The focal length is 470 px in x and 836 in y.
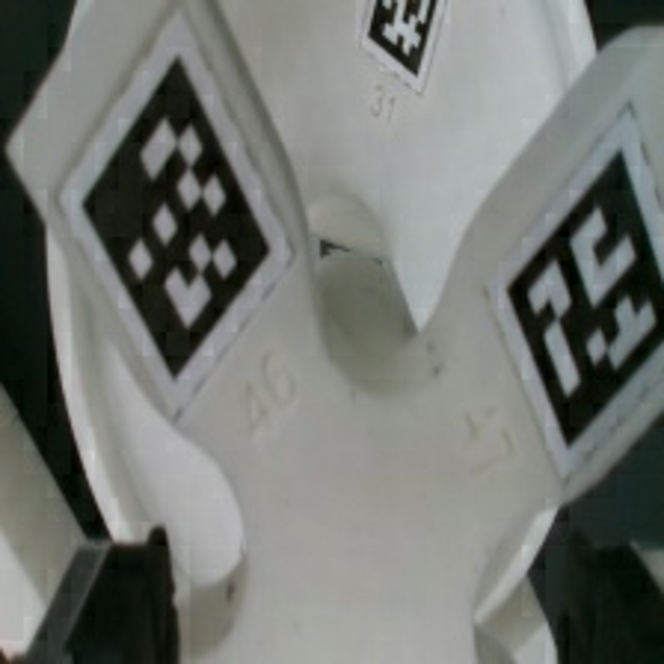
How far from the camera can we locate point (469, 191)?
0.179 metres

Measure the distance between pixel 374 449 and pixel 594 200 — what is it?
4.0cm

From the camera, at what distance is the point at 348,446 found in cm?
7.9

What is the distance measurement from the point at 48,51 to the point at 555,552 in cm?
23.5

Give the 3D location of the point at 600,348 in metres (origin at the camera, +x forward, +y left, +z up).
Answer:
(0.073, -0.041, -0.002)

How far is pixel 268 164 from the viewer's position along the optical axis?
2.66 inches

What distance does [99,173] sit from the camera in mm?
64

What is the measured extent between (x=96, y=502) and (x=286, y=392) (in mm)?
154

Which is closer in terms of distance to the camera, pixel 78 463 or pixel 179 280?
pixel 179 280

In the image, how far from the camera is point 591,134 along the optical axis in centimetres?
6.7

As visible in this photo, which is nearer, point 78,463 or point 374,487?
point 374,487

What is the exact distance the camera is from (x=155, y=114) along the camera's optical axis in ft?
0.209

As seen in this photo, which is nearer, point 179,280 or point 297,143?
point 179,280

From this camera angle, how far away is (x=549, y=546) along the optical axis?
21.2cm

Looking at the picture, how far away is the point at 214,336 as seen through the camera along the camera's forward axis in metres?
0.071

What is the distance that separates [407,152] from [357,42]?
2.9 centimetres

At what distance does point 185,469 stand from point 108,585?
0.123 metres

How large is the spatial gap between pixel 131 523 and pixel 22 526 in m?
0.037

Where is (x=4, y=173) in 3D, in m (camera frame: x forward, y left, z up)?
(0.171, 0.121, 0.031)

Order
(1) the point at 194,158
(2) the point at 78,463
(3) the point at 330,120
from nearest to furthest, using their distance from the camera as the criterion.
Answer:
(1) the point at 194,158
(3) the point at 330,120
(2) the point at 78,463

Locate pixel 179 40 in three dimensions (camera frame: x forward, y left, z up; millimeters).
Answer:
(62, 21, 21)

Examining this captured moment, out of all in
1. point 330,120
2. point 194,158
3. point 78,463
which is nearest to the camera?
point 194,158

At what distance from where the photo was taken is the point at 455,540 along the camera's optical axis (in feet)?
0.271
